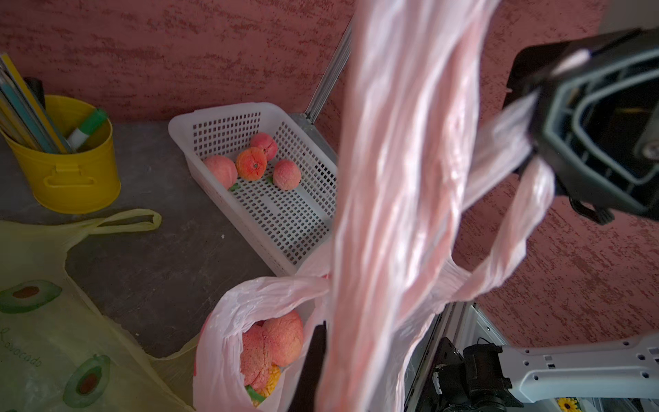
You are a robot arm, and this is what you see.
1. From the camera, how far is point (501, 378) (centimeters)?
36.0 centimeters
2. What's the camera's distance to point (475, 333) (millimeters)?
626 millimeters
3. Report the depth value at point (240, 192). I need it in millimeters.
487 millimeters
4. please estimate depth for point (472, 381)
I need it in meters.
0.382 meters
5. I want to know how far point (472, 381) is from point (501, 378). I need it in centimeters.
4.4 centimeters
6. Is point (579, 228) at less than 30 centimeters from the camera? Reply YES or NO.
NO
